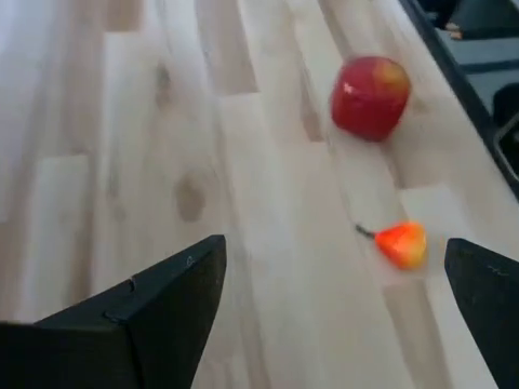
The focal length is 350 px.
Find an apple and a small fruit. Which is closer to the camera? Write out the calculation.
Apple: at (369, 98), depth ≈ 25.4 cm
Small fruit: at (401, 243), depth ≈ 22.9 cm
Compare the depths: 22.9 < 25.4
Answer: small fruit
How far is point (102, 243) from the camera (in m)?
0.237
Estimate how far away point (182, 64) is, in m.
0.327
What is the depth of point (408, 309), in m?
0.231
